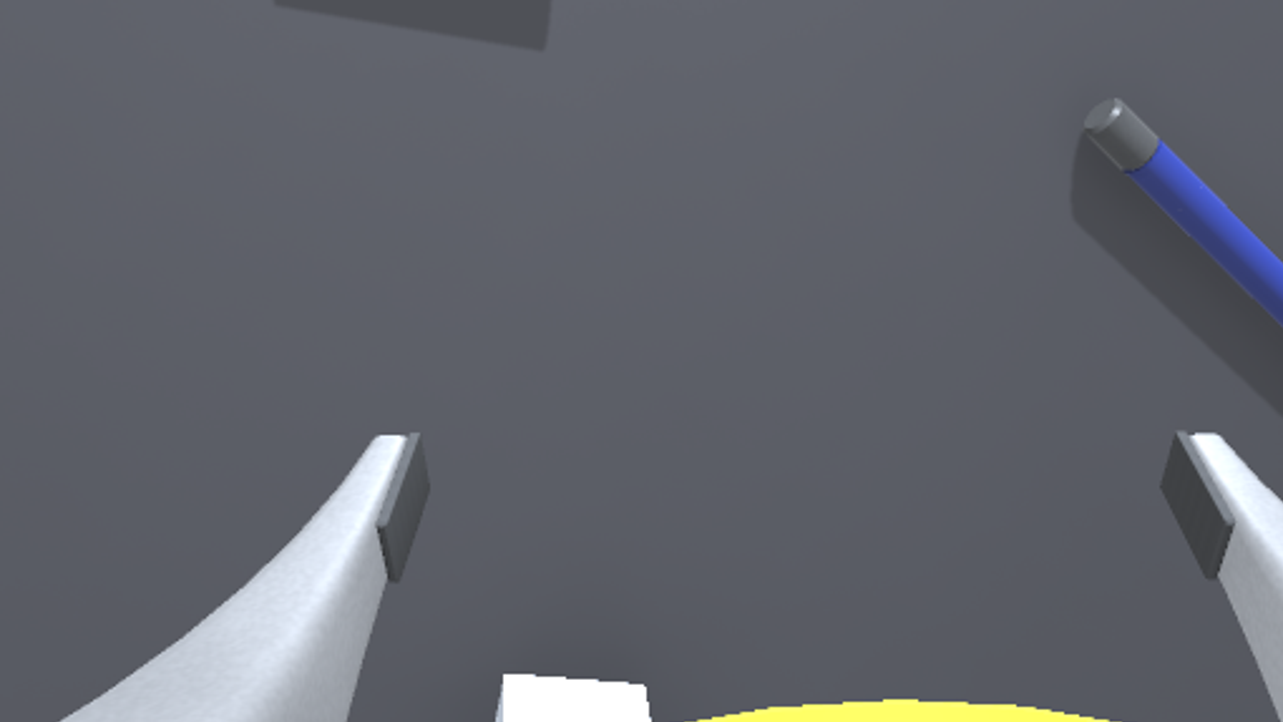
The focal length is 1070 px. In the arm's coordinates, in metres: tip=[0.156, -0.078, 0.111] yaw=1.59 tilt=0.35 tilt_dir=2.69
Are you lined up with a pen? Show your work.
Pen: at (1264, 277)
Going straight down, the gripper lands at: (688, 268)
Error right in the picture ≈ 0.131 m
Error up in the picture ≈ -0.005 m
Picture right, in the arm's axes = (cos(yaw), sin(yaw)) = (cos(1.59), sin(1.59)) = (-0.019, 1.000)
Picture up, in the arm's axes = (-sin(yaw), cos(yaw)) = (-1.000, -0.019)
Move = error right × picture right + error up × picture up = 0.131 × (-0.019, 1.000) + (-0.005) × (-1.000, -0.019) = (0.003, 0.131) m
Goal = tip + move = (0.156, -0.078) + (0.003, 0.131) = (0.159, 0.053) m
Length of the move = √(0.003² + 0.131²) = 0.131 m
Lined up (within 0.02 m)? 0.131 ≥ 0.02, so no
